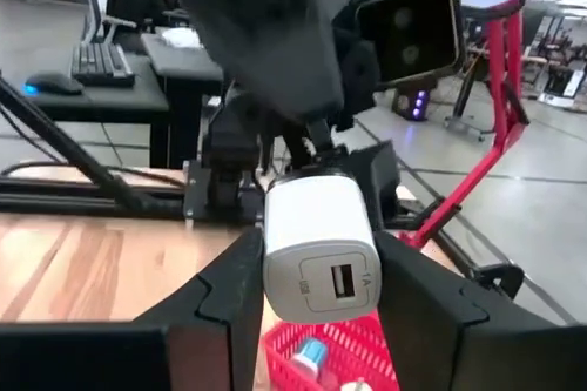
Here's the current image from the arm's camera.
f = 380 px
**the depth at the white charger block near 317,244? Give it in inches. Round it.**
3

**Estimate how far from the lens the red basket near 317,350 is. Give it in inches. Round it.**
15

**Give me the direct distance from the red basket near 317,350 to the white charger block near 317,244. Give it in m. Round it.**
0.33

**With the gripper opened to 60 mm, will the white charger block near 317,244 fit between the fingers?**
yes

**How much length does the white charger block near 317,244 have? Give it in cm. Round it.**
4

